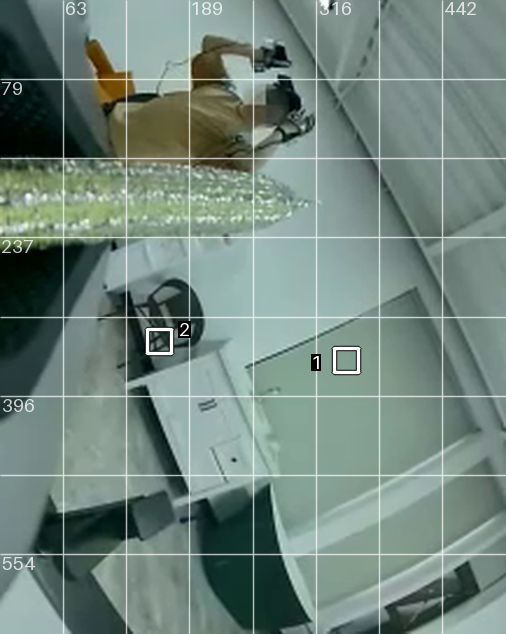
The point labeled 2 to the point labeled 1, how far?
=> 1.63 m.
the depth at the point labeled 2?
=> 3.05 m.
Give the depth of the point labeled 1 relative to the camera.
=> 3.18 m.
